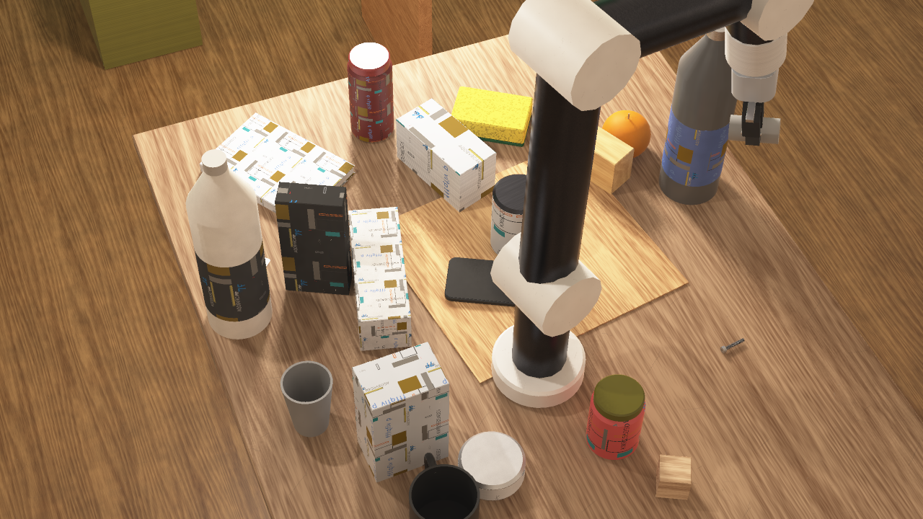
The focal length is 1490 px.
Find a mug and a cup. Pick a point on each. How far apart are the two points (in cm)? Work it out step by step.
Mug: at (443, 492), depth ≈ 184.5 cm
Cup: at (308, 396), depth ≈ 192.7 cm
Gap across the image ≈ 20.9 cm
Depth gap = 192.7 - 184.5 = 8.2 cm
Total distance = √(gap across the image² + depth gap²) = √(20.9² + 8.2²) = 22.5 cm
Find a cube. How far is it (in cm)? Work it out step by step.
Position in the image: (673, 476)
Edges: (672, 498), (675, 456)
Size in the image = √((675 - 672)² + (498 - 456)²) = 42 px
Real size ≈ 5.3 cm
Distance = focal length · real size / size in the image = 1490 · 5.3 / 42 = 188.0 cm
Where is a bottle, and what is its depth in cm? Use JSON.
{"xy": [698, 122], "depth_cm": 204.9}
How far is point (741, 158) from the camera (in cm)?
349.8
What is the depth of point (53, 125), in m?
3.538
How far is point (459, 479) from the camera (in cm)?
181.2
